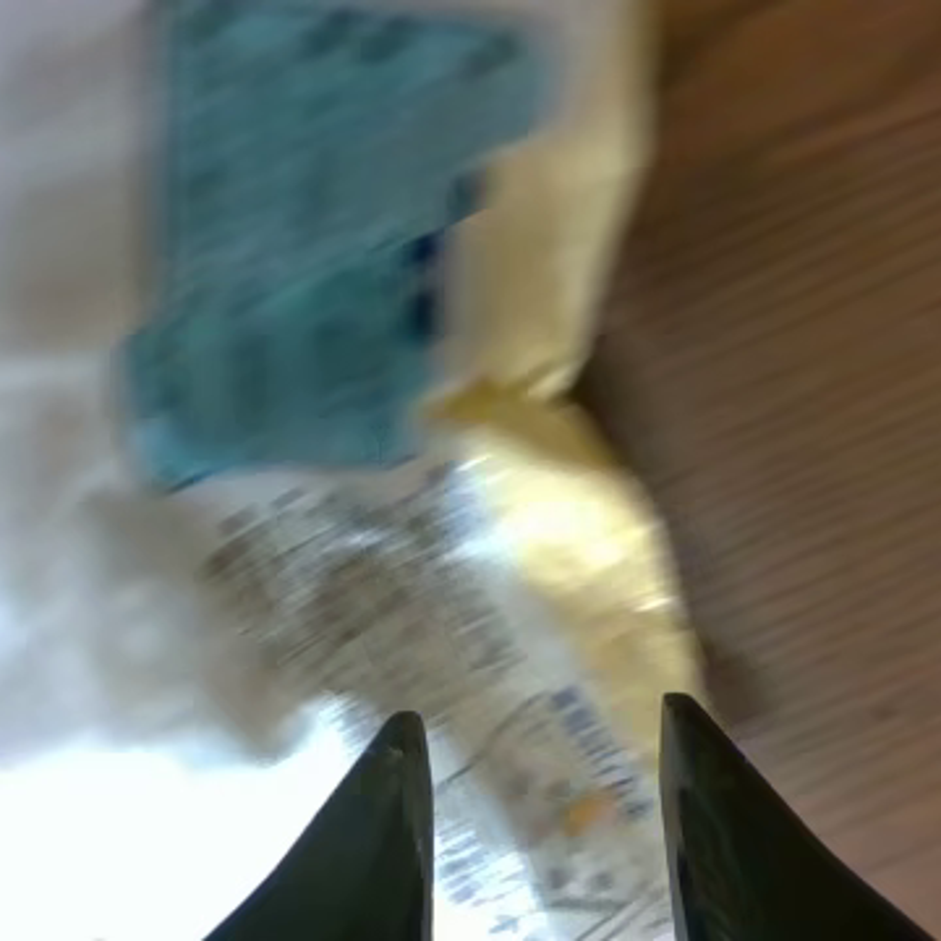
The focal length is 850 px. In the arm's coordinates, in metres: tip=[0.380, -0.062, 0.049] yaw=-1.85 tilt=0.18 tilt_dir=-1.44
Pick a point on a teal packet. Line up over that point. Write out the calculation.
Teal packet: at (338, 108)
Going straight down, the gripper lands at: (478, 598)
Error right in the picture ≈ -0.016 m
Error up in the picture ≈ 0.071 m
Picture right, in the arm's axes = (cos(yaw), sin(yaw)) = (cos(-1.85), sin(-1.85)) = (-0.276, -0.961)
Picture up, in the arm's axes = (-sin(yaw), cos(yaw)) = (0.961, -0.276)
Move = error right · picture right + error up · picture up = -0.016 · (-0.276, -0.961) + 0.071 · (0.961, -0.276) = (0.073, -0.004) m
Goal = tip + move = (0.380, -0.062) + (0.073, -0.004) = (0.453, -0.066) m
Length of the move = √(0.073² + (-0.004)²) = 0.073 m
Lined up before moving (within 0.02 m)? 0.073 ≥ 0.02, so no
